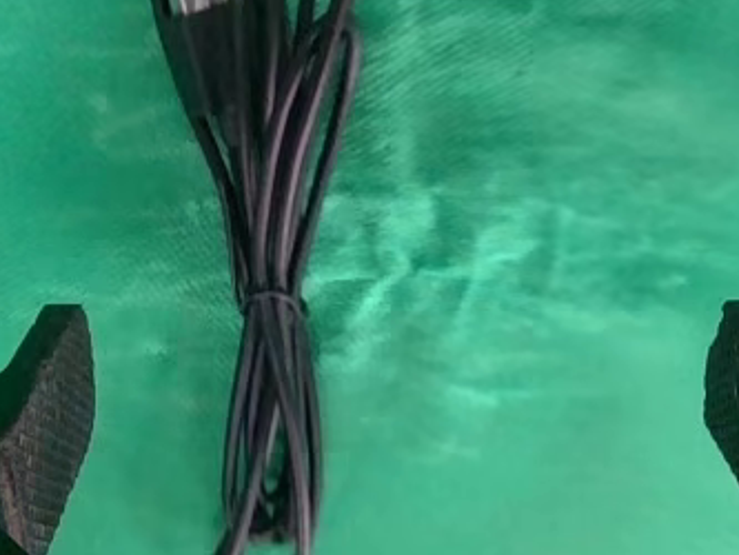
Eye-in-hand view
the depth at the point at (x=469, y=429)? Round it. Answer: ~20 cm
Tell me the distance from the viewpoint to the point at (x=602, y=127). Round it. Answer: ~18 cm
distance the point at (x=469, y=429) and the point at (x=602, y=127)
Round it. Answer: ~7 cm
